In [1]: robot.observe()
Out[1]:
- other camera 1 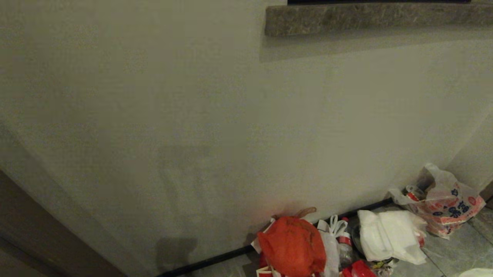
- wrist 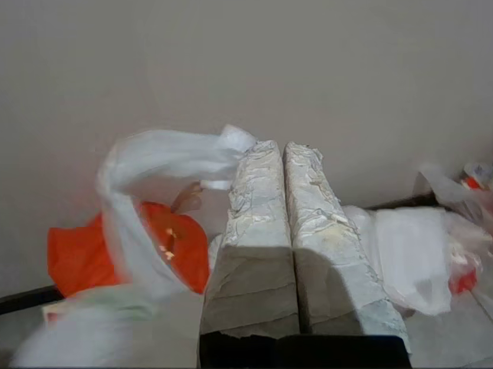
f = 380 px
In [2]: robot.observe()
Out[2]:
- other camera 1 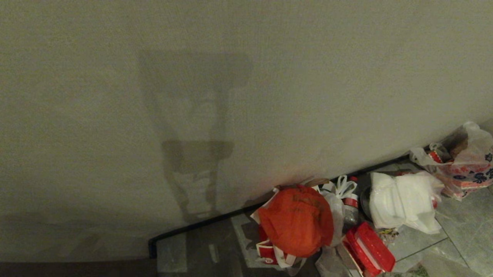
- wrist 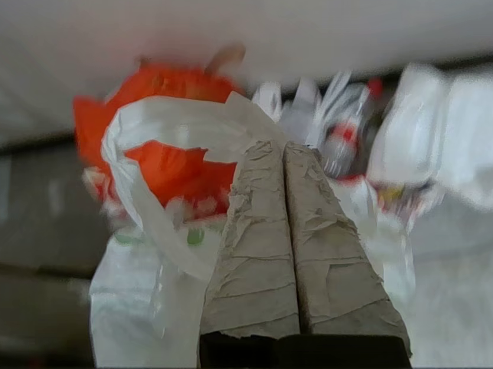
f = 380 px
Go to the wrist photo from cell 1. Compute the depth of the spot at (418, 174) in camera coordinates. roughly 89.3 cm
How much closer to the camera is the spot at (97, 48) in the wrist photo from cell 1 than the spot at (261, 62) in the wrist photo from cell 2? 16.0 cm
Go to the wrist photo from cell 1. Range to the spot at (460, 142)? roughly 84.3 cm
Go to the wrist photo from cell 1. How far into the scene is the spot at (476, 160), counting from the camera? roughly 90.7 cm
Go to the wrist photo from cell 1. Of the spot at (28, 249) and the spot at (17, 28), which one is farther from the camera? the spot at (28, 249)
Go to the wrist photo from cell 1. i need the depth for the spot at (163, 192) roughly 71.5 cm
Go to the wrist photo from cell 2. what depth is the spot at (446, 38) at roughly 68.2 cm
